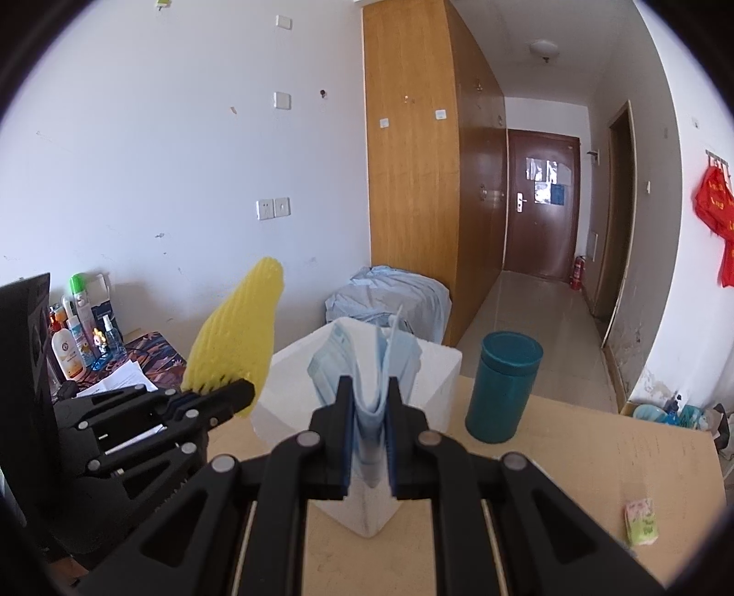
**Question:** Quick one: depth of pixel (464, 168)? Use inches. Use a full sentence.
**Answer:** Measured from the camera, pixel (464, 168) is 55.4 inches away.

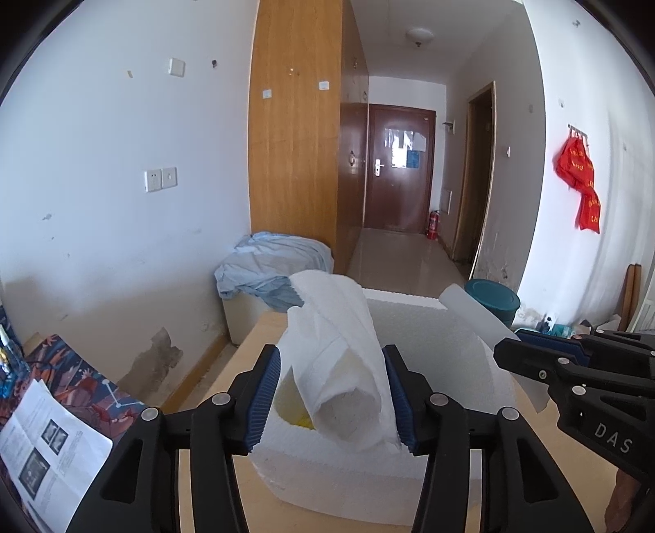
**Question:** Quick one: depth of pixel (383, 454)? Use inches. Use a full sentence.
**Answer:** Measured from the camera, pixel (383, 454) is 4.1 inches away.

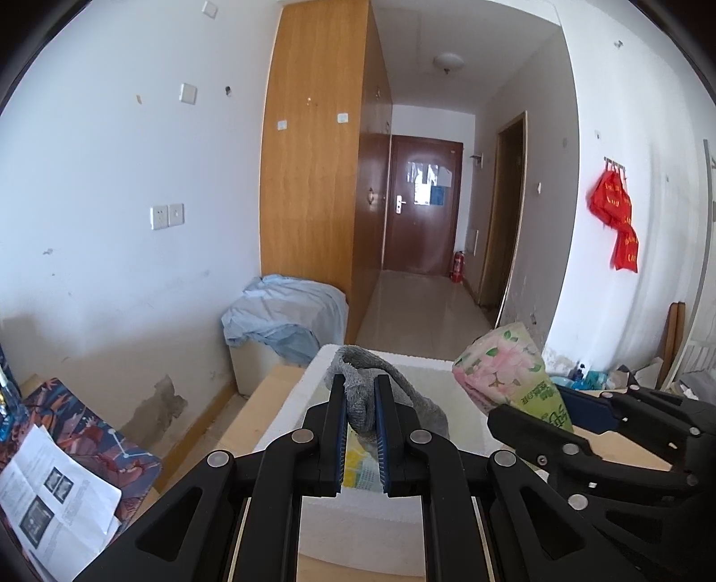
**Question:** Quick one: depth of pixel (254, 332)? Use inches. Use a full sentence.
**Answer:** Measured from the camera, pixel (254, 332) is 48.7 inches away.

